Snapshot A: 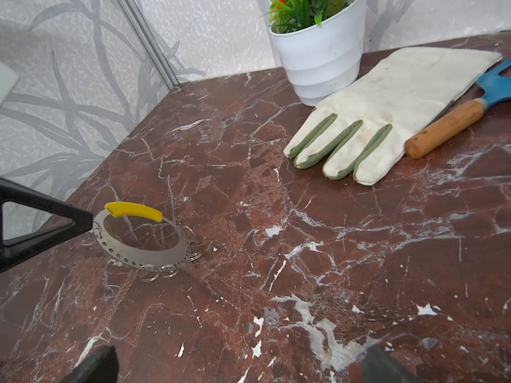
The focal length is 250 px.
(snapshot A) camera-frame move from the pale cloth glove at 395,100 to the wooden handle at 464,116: 3cm right, 4cm down and 6cm back
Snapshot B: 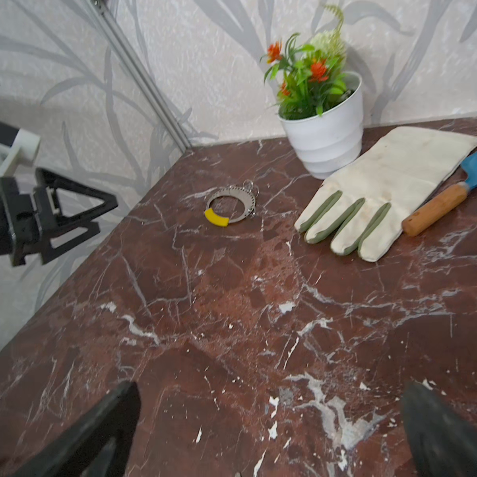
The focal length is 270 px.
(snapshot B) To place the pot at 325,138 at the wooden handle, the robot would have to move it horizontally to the right in the image.
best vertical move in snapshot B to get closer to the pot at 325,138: up
